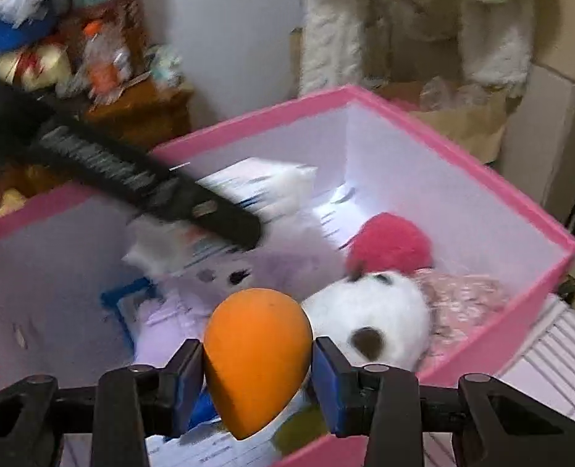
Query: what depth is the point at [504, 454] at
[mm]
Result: Looks like 58mm.
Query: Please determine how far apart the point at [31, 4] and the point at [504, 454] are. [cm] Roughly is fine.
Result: They're about 105cm apart.
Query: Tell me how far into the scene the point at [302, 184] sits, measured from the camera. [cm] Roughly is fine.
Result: Roughly 22cm.
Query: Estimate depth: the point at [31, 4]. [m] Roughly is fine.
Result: Its depth is about 0.77m.
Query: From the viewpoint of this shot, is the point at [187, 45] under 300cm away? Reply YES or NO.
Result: YES
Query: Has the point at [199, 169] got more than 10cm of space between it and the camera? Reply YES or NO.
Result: YES
